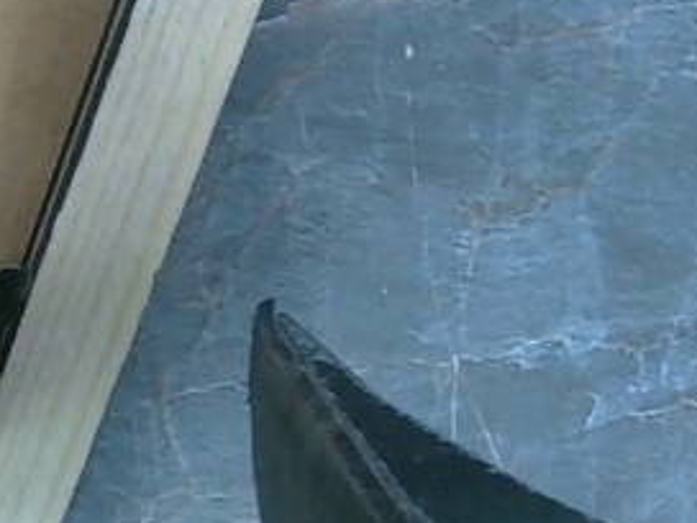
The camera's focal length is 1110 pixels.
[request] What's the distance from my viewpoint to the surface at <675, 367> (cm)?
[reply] 20.2 cm
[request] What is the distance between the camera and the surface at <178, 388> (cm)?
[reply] 17.2 cm
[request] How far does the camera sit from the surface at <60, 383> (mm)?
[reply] 142 mm
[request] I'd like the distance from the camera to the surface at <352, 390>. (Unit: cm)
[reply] 11.5 cm
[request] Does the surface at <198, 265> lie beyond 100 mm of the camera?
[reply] Yes
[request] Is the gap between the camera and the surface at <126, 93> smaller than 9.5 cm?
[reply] No
